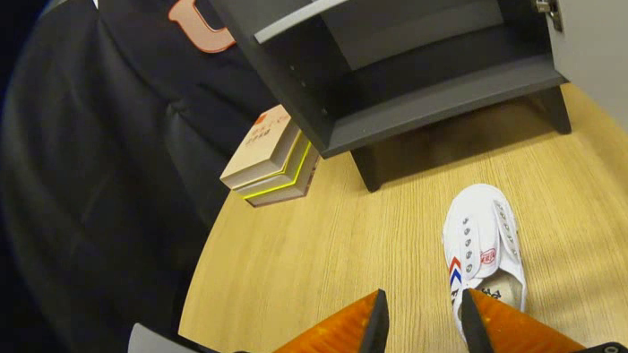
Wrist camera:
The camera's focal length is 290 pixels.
Work out how far the point at x=534, y=334 is from the camera's viewpoint. Answer in meters.
0.071 meters
Range to the point at x=350, y=47, in meters?
0.563 meters
Which one is closer up, the point at x=589, y=220 or the point at x=301, y=48?
the point at x=589, y=220
how far away is the point at x=580, y=82 from the camera in this shot
Answer in meters.
0.200 meters
Give the depth of the point at x=291, y=59 relative to the camera. Answer in meters.
0.378 meters
